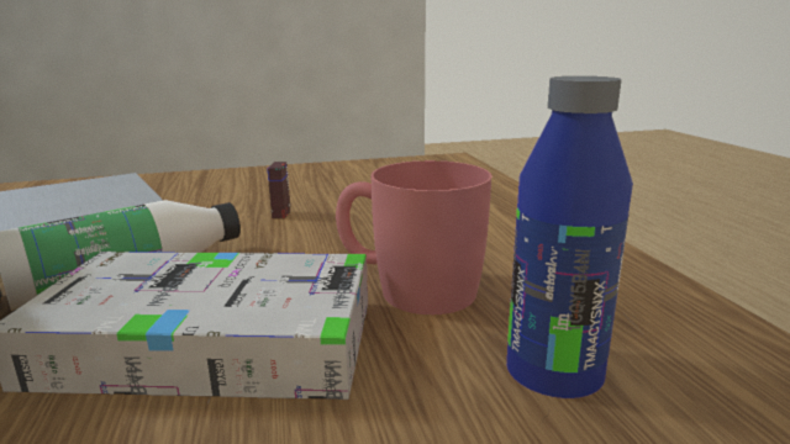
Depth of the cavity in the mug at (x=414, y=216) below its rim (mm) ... 80
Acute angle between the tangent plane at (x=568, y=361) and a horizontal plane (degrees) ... 90
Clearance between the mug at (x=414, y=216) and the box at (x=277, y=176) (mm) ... 145
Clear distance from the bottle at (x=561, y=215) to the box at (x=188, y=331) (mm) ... 81
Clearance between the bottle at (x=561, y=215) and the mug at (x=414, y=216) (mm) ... 45
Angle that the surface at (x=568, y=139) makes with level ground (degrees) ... 67
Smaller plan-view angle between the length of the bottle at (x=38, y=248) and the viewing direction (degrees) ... 52
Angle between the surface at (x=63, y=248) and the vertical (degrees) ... 33
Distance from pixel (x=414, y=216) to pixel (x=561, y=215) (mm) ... 101
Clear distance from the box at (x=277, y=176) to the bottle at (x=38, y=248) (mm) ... 69
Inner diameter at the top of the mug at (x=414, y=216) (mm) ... 74
